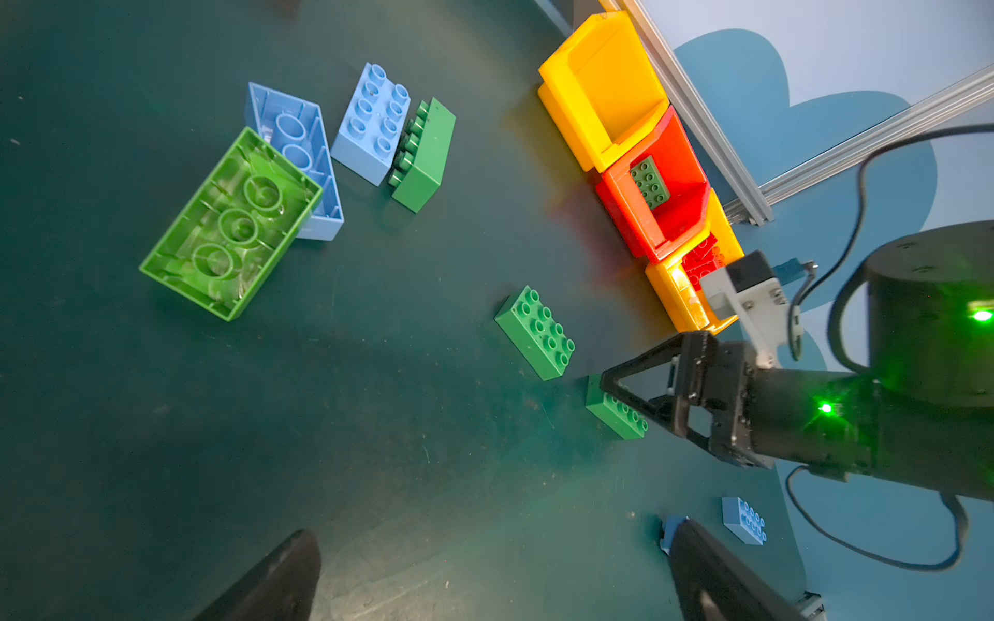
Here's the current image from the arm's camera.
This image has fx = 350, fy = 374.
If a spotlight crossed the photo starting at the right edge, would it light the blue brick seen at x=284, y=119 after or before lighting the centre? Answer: after
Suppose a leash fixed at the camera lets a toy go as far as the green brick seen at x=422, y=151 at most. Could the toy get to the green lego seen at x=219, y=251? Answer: yes
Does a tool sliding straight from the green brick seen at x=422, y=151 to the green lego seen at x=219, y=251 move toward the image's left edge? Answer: yes
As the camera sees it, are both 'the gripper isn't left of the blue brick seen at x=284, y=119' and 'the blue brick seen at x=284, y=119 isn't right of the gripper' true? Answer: yes
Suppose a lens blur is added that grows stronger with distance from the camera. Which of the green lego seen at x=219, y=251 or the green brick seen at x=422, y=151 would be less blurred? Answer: the green lego
